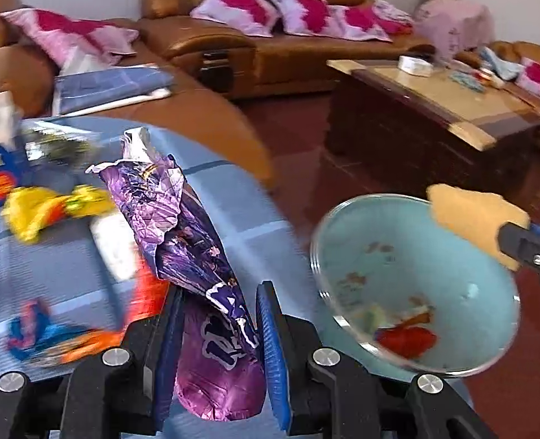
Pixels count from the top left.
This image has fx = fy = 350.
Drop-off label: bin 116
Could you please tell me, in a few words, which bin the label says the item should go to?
Bin 116
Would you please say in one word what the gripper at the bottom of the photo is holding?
Wrapper
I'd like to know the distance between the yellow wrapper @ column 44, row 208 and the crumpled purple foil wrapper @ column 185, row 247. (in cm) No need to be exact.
21 cm.
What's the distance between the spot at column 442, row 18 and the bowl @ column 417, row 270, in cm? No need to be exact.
368 cm.
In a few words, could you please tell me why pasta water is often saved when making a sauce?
Its starch thickens the sauce
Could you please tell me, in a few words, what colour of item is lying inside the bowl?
A red item
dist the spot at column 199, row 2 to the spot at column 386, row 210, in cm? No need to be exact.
213 cm.
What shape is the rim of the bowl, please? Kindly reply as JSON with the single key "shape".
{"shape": "round"}
